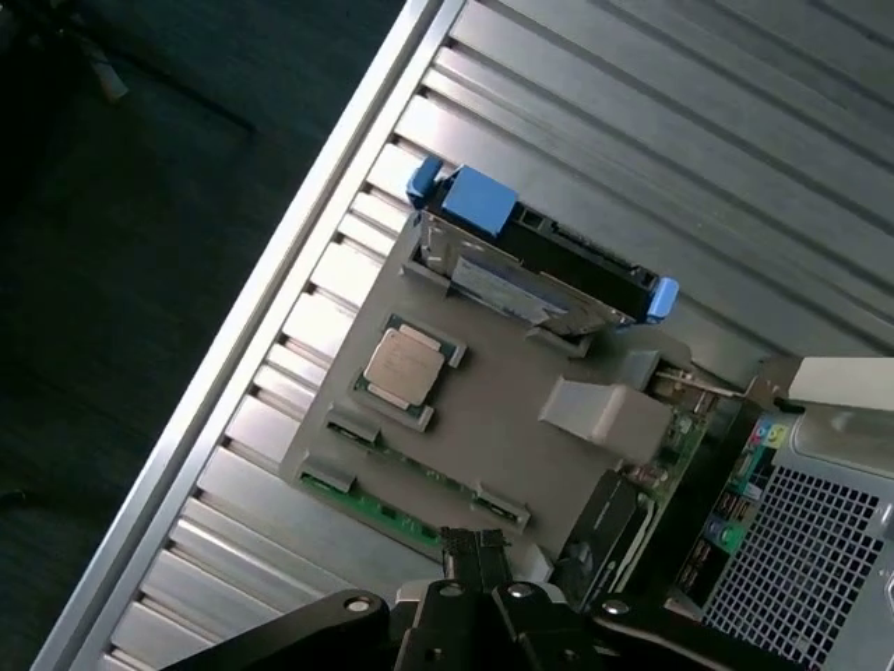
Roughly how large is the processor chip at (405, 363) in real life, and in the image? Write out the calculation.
True size ≈ 4.9 cm
Opposite edges: (386, 401), (421, 334)
Size in the image = sqrt((421 - 386)^2 + (401 - 334)^2) = 76 px
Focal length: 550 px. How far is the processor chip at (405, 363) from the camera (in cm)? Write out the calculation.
Depth = focal length * true size / size in the image = 550 * 4.9 / 76 = 35.5 cm
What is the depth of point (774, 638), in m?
0.27
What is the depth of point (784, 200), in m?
0.39
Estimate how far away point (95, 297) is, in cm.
120.8
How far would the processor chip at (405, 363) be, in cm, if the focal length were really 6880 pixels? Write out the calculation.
Depth = focal length * true size / size in the image = 6880 * 4.9 / 76 = 443.6 cm
